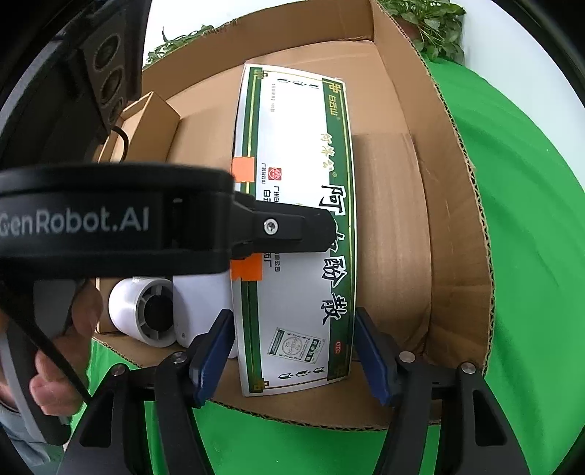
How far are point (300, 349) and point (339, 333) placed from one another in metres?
0.022

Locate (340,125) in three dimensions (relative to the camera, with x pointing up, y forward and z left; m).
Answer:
(0.071, 0.108, -0.026)

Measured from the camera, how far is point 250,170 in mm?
95

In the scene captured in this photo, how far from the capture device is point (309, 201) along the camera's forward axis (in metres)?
0.105

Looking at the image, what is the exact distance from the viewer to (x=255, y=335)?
3.83 inches

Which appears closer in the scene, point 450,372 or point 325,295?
point 450,372

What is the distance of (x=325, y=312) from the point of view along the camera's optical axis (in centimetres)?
10.6

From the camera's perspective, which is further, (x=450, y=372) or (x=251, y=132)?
(x=251, y=132)

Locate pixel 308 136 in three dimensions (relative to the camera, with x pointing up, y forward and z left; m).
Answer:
(0.061, 0.105, -0.008)

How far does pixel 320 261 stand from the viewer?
10.5 centimetres

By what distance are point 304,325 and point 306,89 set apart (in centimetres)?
12.8

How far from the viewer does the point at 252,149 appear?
0.095 meters

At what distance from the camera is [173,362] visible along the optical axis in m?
0.063

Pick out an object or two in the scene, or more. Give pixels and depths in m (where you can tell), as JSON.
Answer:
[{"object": "medicine box", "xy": [298, 286], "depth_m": 0.103}, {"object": "potted plant", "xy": [427, 22]}, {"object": "cardboard box wall", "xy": [456, 234]}, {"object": "white hair dryer", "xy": [153, 311]}]

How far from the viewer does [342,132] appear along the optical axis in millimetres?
109

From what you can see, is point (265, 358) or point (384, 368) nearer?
point (384, 368)

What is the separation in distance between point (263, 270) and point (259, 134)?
0.066m

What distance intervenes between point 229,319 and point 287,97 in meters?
0.119
